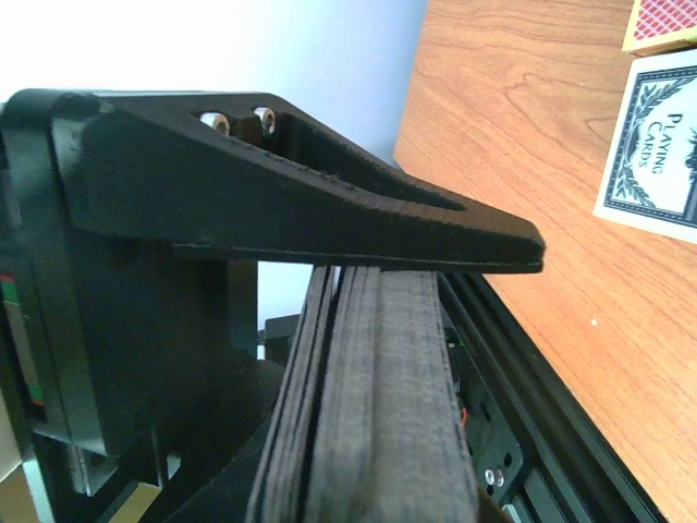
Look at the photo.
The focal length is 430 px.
In this picture, how far from the camera is the spot at pixel (418, 113)?
43.6 cm

distance from camera to the spot at pixel (99, 85)?
45.3 cm

Tell me which of the spot at pixel (469, 244) and the spot at pixel (190, 57) is more distant from the lens.
The spot at pixel (190, 57)

Compute the norm of the vector from the spot at pixel (190, 57) to the spot at pixel (99, 85).
10.2 cm

quick q: the spot at pixel (583, 106) under 44 cm from the cam? True or false?
True

